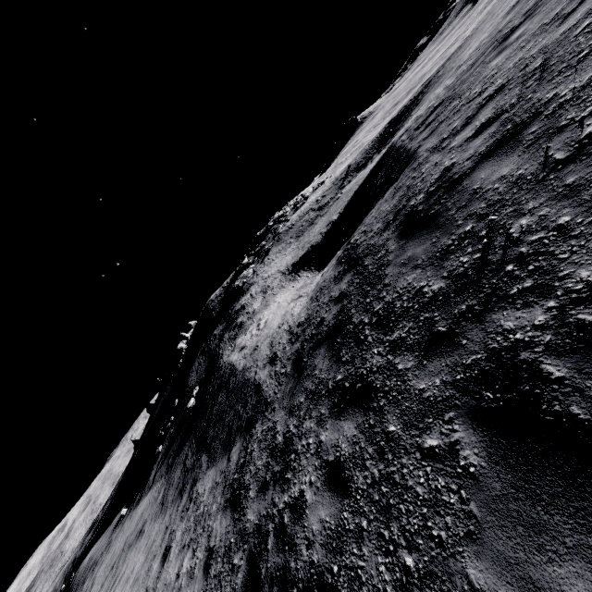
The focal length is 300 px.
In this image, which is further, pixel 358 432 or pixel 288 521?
pixel 288 521

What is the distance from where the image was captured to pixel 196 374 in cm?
2647

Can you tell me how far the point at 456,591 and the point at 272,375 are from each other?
7.08 metres

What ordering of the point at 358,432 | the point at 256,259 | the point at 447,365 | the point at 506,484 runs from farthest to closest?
1. the point at 256,259
2. the point at 358,432
3. the point at 447,365
4. the point at 506,484

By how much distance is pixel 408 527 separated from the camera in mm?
2375

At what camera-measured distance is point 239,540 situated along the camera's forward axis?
4945mm

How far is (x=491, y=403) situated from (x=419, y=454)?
80 centimetres

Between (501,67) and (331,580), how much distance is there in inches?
348

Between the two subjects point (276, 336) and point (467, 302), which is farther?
point (276, 336)

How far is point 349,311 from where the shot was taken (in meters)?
6.02

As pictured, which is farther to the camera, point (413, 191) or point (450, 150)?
point (413, 191)

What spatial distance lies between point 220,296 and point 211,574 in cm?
3478

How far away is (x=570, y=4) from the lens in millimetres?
4891

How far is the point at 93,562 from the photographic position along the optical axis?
75.3ft

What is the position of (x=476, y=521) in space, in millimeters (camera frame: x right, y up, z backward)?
(1196, -1489, -1957)

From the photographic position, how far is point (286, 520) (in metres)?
4.01

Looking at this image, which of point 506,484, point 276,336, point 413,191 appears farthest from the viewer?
point 276,336

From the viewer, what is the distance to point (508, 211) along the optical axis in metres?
3.25

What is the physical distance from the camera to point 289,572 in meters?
3.36

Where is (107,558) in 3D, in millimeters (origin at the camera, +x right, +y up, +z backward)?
(-11010, -15338, -17312)

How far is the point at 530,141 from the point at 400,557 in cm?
454

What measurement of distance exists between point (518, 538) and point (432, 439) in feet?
2.96

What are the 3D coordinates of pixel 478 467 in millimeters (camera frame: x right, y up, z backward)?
(1310, -1231, -2123)
